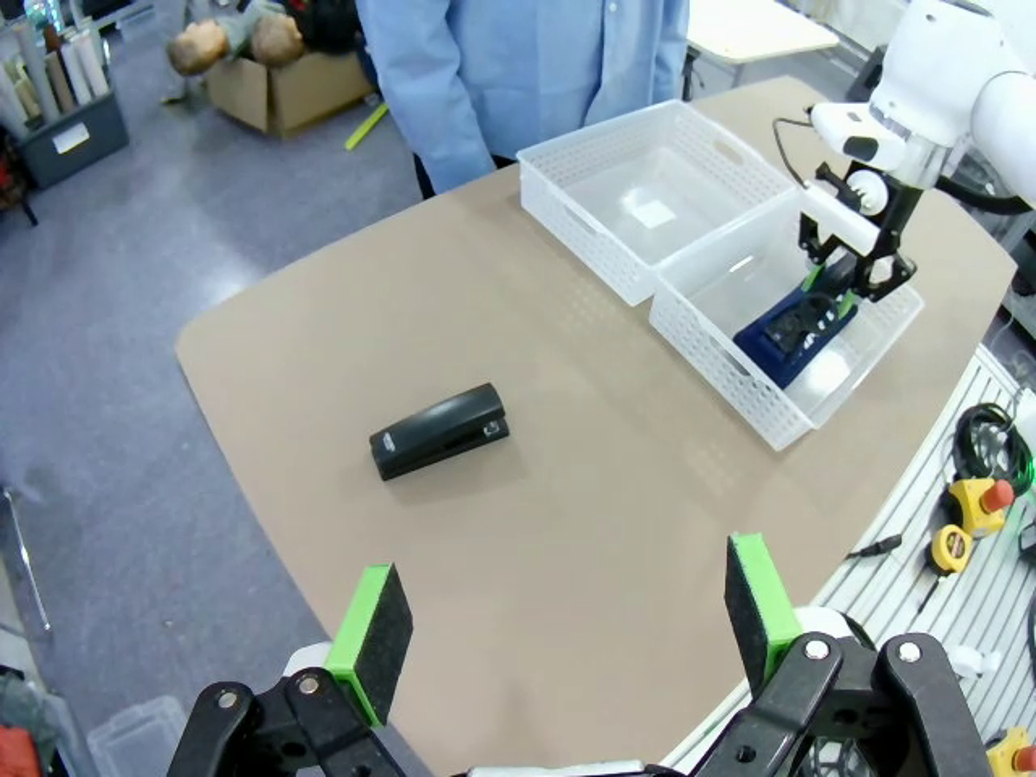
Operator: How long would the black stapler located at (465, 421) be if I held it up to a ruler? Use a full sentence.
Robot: The maximum extent of the black stapler located at (465, 421) is roughly 11.4 cm.
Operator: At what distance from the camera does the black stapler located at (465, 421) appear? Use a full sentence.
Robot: Measured from the camera, the black stapler located at (465, 421) is 47.9 cm away.
